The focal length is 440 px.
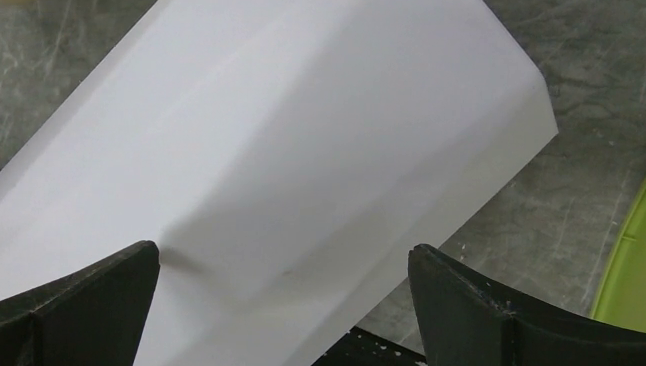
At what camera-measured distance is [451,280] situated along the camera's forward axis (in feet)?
0.355

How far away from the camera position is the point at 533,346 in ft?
0.233

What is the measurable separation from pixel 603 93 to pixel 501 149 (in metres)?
0.141

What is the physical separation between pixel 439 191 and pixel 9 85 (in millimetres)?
471

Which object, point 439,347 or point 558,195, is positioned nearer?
point 439,347

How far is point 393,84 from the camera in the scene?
0.464ft

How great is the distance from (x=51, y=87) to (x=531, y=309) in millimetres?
462

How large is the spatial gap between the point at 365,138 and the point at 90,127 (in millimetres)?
114

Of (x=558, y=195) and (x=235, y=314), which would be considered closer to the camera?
(x=235, y=314)

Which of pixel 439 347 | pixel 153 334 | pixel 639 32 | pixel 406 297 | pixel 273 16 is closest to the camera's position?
pixel 439 347

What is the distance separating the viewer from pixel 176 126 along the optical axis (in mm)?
154

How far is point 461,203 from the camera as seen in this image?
0.166m

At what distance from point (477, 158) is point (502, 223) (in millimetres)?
145

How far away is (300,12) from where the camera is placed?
0.141 metres

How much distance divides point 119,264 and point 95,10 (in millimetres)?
349

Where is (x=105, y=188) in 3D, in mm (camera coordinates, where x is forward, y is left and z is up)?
(163, 84, -2)

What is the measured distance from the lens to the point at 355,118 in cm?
14.4

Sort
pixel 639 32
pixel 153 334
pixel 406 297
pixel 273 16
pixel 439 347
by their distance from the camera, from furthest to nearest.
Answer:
pixel 406 297 > pixel 639 32 > pixel 153 334 > pixel 273 16 > pixel 439 347

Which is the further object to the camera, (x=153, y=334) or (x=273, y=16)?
(x=153, y=334)

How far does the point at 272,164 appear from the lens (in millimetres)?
148

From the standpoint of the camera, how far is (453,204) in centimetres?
16.4

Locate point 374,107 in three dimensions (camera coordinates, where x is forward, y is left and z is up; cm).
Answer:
(14.3, -1.7, 2.5)

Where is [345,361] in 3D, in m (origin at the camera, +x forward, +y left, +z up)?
(0.333, -0.017, -0.139)
